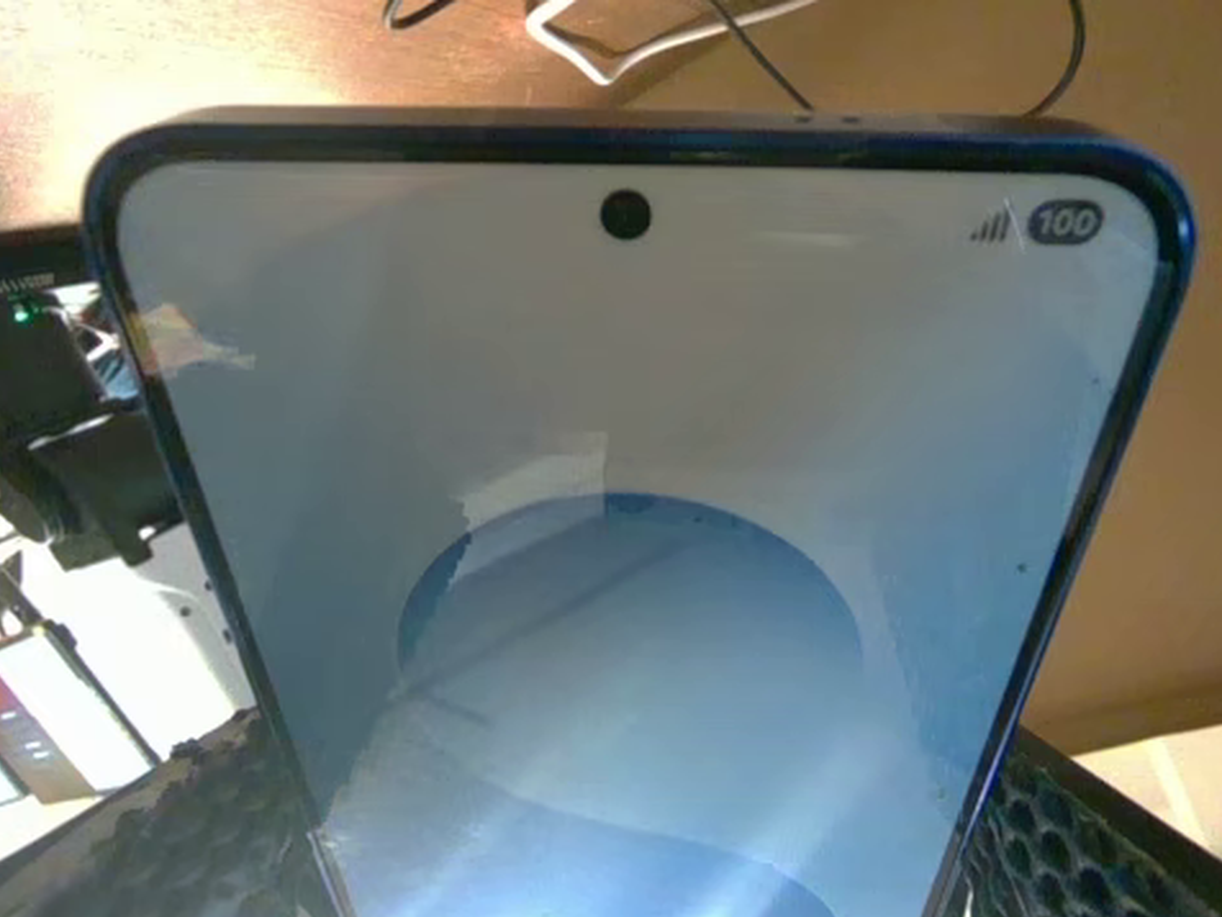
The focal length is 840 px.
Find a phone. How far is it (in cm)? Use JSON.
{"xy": [645, 396], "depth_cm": 6.4}
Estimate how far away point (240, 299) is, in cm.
6.1
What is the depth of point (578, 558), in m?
0.072
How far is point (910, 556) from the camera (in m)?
0.071
